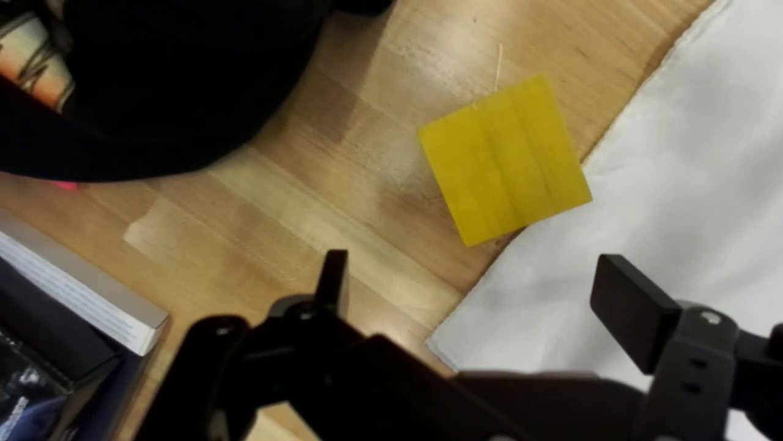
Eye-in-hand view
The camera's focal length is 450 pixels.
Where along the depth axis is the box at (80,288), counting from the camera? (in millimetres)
248 millimetres.
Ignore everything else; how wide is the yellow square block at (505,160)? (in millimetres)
50 millimetres.
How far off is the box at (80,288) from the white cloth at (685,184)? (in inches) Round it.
12 inches.
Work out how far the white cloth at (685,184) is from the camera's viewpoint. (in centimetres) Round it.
20 centimetres.
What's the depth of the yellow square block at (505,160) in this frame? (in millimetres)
165 millimetres.
